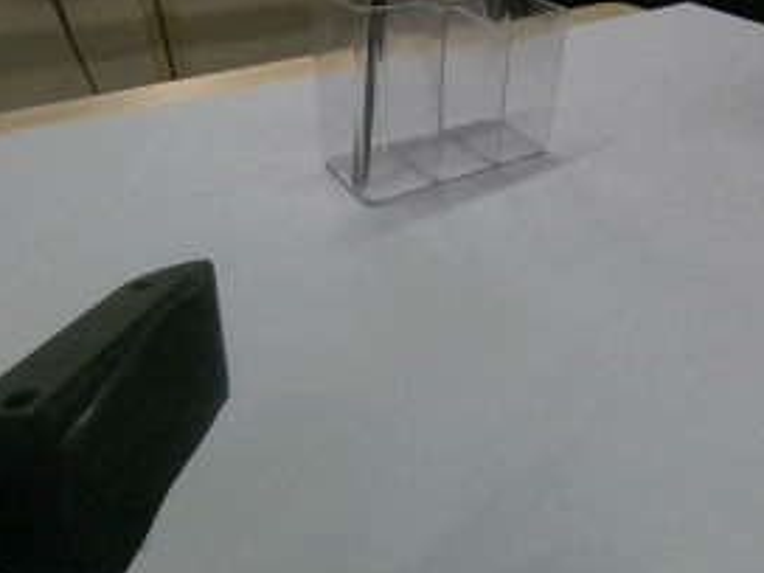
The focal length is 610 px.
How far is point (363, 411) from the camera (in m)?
0.211
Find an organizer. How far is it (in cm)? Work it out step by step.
Pixel: (464, 71)
Edges: (317, 92), (558, 70)
Size in the image = sqrt((558 - 317)^2 + (92 - 70)^2) = 242 px
Actual size: about 13.2 cm
Distance = focal length * actual size / size in the image = 610 * 13.2 / 242 = 33.3 cm
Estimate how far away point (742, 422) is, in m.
0.214
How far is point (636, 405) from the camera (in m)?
0.219
